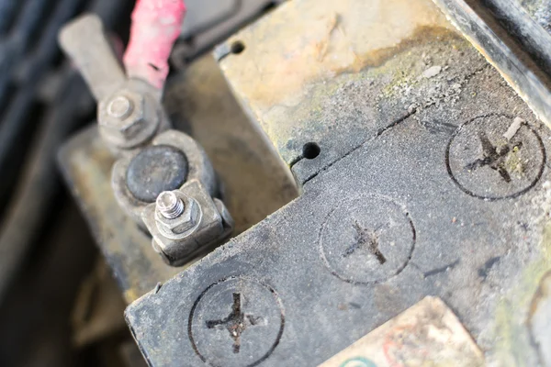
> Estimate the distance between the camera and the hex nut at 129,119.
0.256 m
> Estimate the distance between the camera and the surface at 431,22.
0.244 m
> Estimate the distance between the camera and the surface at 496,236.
0.222 m
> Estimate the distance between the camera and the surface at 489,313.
0.216 m
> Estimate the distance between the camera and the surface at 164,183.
0.247 m
